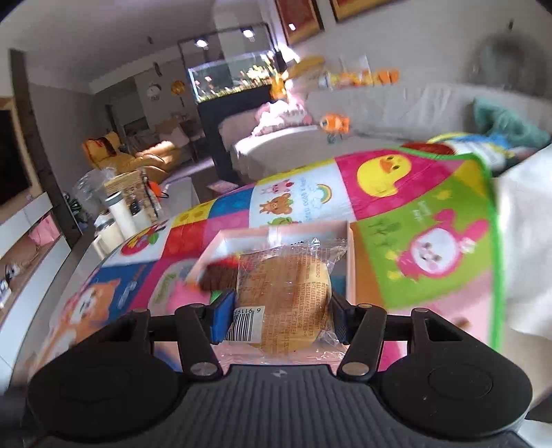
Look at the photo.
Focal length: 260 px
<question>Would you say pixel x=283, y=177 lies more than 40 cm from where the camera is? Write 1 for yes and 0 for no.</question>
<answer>1</answer>
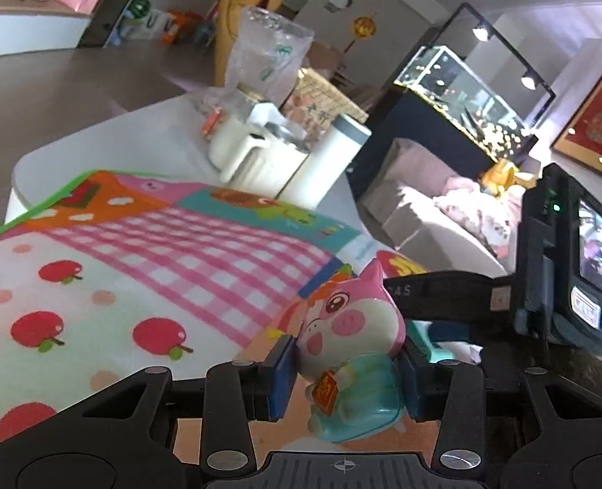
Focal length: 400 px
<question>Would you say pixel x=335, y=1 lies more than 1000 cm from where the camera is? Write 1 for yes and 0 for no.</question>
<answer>0</answer>
